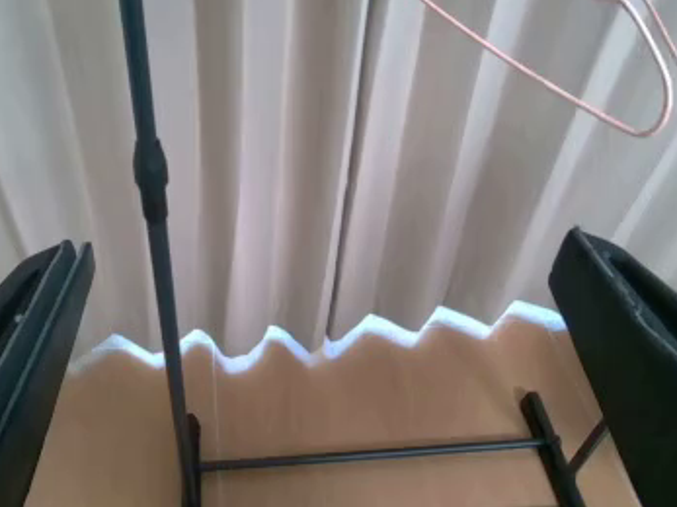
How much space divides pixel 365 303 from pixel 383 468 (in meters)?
0.377

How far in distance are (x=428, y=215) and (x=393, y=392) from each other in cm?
42.8

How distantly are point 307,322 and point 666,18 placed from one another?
874mm

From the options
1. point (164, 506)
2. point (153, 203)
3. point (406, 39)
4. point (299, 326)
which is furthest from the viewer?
point (299, 326)

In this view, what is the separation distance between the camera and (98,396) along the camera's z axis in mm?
1366

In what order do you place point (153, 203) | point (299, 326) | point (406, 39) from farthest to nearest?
point (299, 326) → point (406, 39) → point (153, 203)

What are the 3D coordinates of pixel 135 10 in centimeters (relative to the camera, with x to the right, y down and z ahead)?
(-16.6, -19.8, 51.3)

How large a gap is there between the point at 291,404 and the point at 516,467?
0.493m

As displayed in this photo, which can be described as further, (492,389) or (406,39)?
(492,389)

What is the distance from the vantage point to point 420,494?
1295mm

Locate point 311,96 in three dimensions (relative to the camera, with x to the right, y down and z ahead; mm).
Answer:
(-48, -258, 1063)

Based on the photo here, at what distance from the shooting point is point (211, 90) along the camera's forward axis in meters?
1.021

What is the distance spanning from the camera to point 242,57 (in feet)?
3.196

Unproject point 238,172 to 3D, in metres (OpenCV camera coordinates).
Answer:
(-0.176, -0.142, 1.112)

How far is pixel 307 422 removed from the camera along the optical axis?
54.48 inches

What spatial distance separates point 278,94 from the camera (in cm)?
106.0

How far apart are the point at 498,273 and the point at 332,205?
0.498 metres

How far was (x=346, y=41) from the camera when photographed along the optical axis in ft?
3.180

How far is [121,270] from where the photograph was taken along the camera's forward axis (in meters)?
1.286

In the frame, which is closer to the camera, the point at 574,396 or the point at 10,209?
the point at 10,209

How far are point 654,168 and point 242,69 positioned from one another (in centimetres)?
84.8

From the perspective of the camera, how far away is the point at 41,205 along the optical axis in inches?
44.70
